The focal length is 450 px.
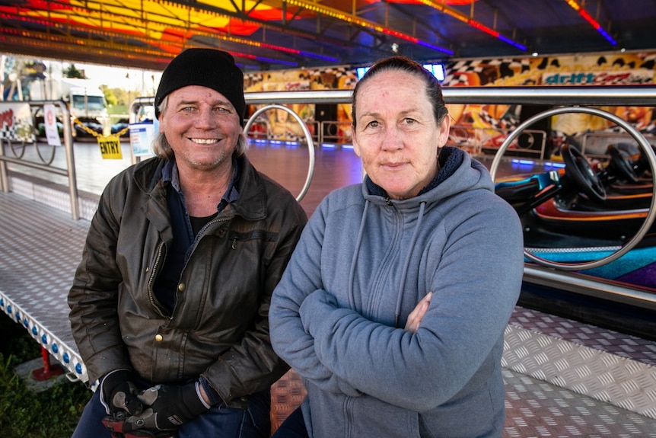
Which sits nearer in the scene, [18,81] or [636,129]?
[636,129]

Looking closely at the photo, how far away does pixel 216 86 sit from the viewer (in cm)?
139

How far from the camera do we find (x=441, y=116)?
1.11m

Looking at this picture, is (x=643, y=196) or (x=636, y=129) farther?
(x=643, y=196)

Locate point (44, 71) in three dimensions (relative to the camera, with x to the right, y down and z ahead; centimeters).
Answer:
(-1286, -666, 2050)

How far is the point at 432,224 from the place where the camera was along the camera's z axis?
1029 mm

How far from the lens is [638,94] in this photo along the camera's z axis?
4.57 ft

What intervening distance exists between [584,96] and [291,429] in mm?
1400

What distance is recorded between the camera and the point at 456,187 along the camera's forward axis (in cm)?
102

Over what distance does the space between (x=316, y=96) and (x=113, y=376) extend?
1.39 metres

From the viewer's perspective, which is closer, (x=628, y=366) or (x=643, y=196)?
(x=628, y=366)

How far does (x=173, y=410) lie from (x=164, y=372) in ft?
0.45

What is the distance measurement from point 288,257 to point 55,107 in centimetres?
342

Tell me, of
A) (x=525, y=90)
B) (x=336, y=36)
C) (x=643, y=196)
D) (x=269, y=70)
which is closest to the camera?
(x=525, y=90)

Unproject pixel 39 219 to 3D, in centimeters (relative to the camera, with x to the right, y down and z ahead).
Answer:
(-247, 0, 387)

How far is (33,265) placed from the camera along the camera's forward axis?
108 inches

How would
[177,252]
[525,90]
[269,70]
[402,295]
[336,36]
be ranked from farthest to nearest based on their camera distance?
[269,70]
[336,36]
[525,90]
[177,252]
[402,295]

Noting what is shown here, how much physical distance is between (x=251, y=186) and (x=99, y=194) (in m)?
3.70

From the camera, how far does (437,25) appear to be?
464 inches

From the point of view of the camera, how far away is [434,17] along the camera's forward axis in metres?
11.0

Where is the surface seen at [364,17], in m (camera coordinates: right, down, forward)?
(0.93, -5.10, 11.42)

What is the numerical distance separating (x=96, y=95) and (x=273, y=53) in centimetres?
790

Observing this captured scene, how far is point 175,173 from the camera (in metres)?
1.44
